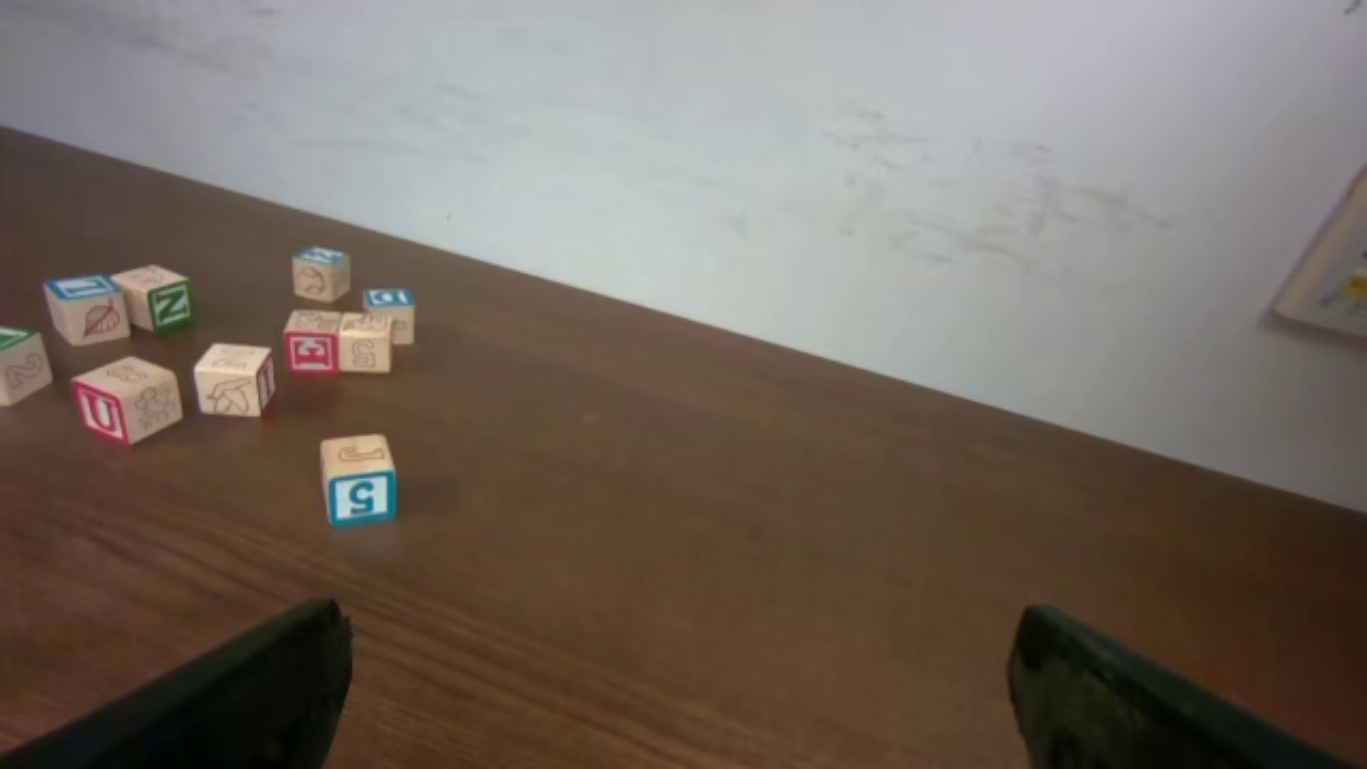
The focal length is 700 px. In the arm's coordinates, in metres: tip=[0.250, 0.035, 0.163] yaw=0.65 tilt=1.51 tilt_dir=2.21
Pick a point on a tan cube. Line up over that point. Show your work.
Tan cube: at (236, 370)
Spot straight below the gripper: below the picture
Gap right in the picture ≈ -0.219 m
Gap up in the picture ≈ 0.264 m
Picture right, in the arm's axes = (cos(yaw), sin(yaw)) = (cos(0.65), sin(0.65)) = (0.796, 0.605)
Picture up, in the arm's axes = (-sin(yaw), cos(yaw)) = (-0.605, 0.796)
Move = gap right · picture right + gap up · picture up = -0.219 · (0.796, 0.605) + 0.264 · (-0.605, 0.796) = (-0.334, 0.078) m
New position = tip + move = (0.250, 0.035) + (-0.334, 0.078) = (-0.084, 0.113) m
Distance to move = √((-0.334)² + 0.078²) = 0.343 m
Lined up before the move (within 0.02 m)? 0.343 ≥ 0.02, so no
